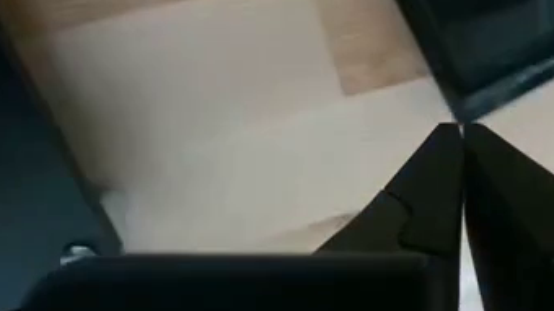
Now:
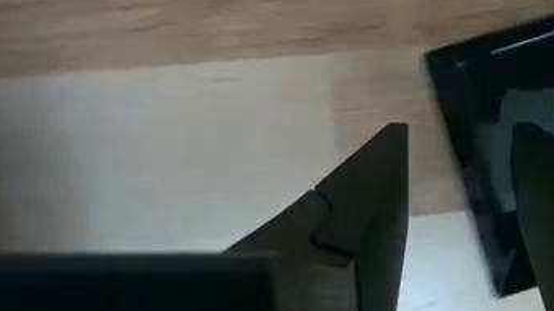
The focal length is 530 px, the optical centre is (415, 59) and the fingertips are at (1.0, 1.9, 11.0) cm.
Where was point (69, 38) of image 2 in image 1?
out of view
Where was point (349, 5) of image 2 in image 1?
out of view
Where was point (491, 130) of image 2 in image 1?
[436, 9]
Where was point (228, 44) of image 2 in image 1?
out of view
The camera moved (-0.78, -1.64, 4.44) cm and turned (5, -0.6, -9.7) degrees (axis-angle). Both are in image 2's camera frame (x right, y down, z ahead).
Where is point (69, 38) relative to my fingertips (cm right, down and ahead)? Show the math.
Same point in image 1: out of view, so can't triangulate
Estimated depth: about 10.4 cm
Right of the camera = (x - centre x) * depth / focal length = (69 - 415) * 10.4 / 530 = -6.8 cm
Down from the camera = (y - centre y) * depth / focal length = (38 - 59) * 10.4 / 530 = -0.4 cm
From the fingertips = (right, down, depth) - fingertips = (-6.8, -0.4, 10.4) - (1.0, 1.9, 11.0) = (-7.8, -2.3, -0.6) cm
Between the fingers? no
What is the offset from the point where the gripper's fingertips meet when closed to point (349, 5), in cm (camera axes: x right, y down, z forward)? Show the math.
Same point in image 1: out of view, so can't triangulate
Estimated depth: about 10.9 cm
Right of the camera = (x - centre x) * depth / focal length = (349 - 415) * 10.9 / 530 = -1.4 cm
Down from the camera = (y - centre y) * depth / focal length = (5 - 59) * 10.9 / 530 = -1.1 cm
From the fingertips = (right, down, depth) - fingertips = (-1.4, -1.1, 10.9) - (1.0, 1.9, 11.0) = (-2.4, -3.0, -0.1) cm
Between the fingers? no
